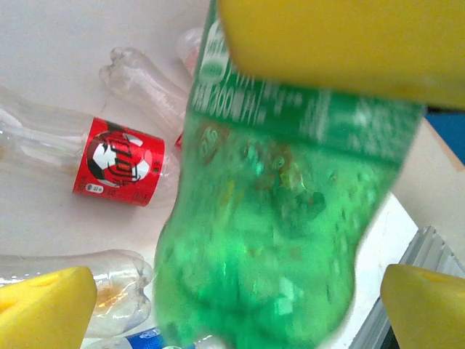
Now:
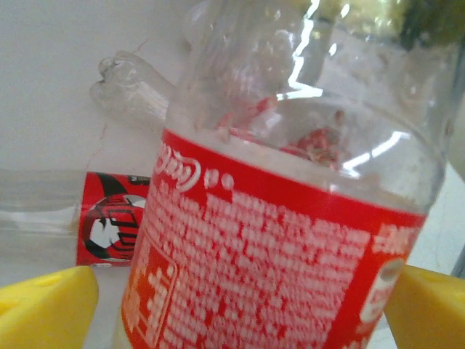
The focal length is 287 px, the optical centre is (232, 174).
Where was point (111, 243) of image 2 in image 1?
[108, 165]
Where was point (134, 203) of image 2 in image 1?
[130, 140]
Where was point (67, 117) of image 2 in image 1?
[75, 91]
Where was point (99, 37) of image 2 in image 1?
[109, 42]
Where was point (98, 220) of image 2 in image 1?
[101, 144]
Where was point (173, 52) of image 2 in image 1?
[166, 64]
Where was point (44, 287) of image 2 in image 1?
on the gripper
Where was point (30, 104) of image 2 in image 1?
[47, 75]
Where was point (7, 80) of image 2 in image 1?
[31, 55]
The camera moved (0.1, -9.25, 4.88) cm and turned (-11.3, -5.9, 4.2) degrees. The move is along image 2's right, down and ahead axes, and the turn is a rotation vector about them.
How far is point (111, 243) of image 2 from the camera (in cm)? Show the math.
In image 1: (108, 165)
Lens distortion: small
Corrected for the turn = (108, 165) rotated by (11.3, 5.9, -4.2) degrees = (137, 117)
Disparity in y = 117 - 243 = -126 px
Pixels from centre = 117 - 174 = -57 px
Depth = (focal length * move down - pixels from centre * move ahead) / disparity = (287 * (-9.25) - (-57) * 4.88) / (-126) = (-2654.75 - (-278.16)) / (-126) = -2376.59 / (-126) = 18.9 cm
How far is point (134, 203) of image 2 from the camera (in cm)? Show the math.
In image 1: (130, 140)
Lens distortion: small
Corrected for the turn = (130, 140) rotated by (11.3, 5.9, -4.2) degrees = (155, 89)
Disparity in y = 89 - 203 = -114 px
Pixels from centre = 89 - 174 = -85 px
Depth = (focal length * move down - pixels from centre * move ahead) / disparity = (287 * (-9.25) - (-85) * 4.88) / (-114) = (-2654.75 - (-414.8)) / (-114) = -2239.95 / (-114) = 19.6 cm
